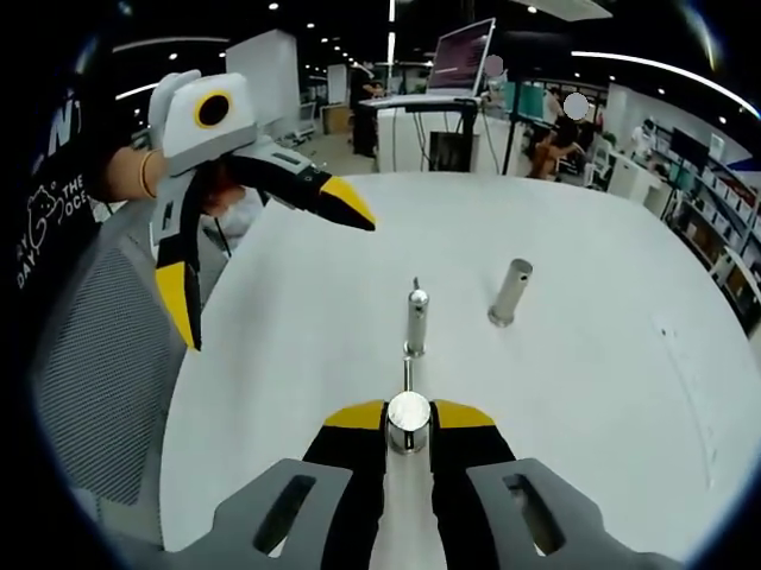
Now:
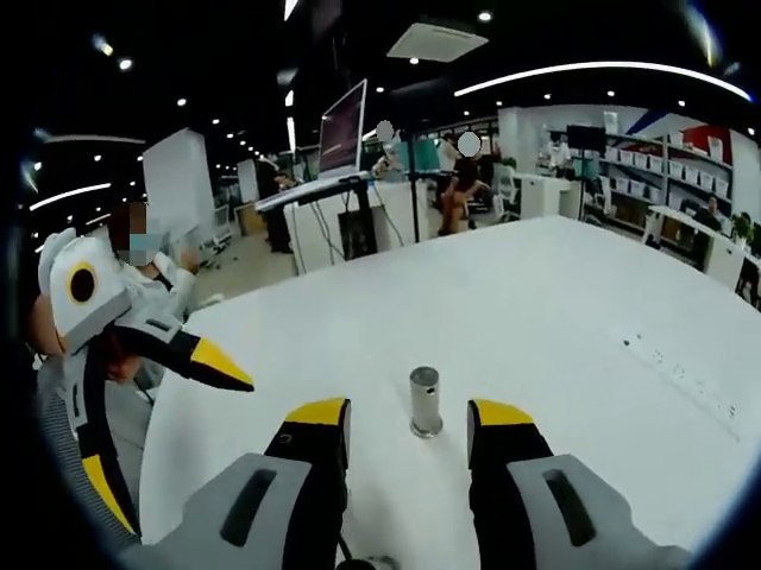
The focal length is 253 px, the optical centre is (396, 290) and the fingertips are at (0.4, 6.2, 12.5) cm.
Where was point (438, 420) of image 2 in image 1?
[511, 315]
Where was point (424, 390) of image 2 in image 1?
[519, 276]
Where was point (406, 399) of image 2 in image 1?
[488, 292]
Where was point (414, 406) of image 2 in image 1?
[500, 293]
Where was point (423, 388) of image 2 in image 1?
[519, 274]
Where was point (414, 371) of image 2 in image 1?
[513, 260]
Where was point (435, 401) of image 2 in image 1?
[523, 293]
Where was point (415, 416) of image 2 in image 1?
[497, 303]
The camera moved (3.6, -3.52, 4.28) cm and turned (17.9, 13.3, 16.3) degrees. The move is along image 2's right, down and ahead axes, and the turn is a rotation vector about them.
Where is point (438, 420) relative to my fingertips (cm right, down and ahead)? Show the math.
Match in image 1: (511, 315)
Lens distortion: too large to triangulate
Depth ≈ 17.4 cm
Right of the camera ≈ 3.2 cm
Down from the camera ≈ 10.1 cm
From the fingertips = (right, down, depth) - fingertips = (3.2, 10.1, 17.4) - (0.4, 6.2, 12.5) = (2.8, 3.9, 4.9) cm
Between the fingers? no
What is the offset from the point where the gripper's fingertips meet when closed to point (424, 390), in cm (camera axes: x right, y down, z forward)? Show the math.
Match in image 1: (519, 276)
Lens distortion: too large to triangulate
Depth ≈ 14.8 cm
Right of the camera ≈ 1.7 cm
Down from the camera ≈ 6.2 cm
From the fingertips = (right, down, depth) - fingertips = (1.7, 6.2, 14.8) - (0.4, 6.2, 12.5) = (1.3, 0.0, 2.3) cm
Between the fingers? no
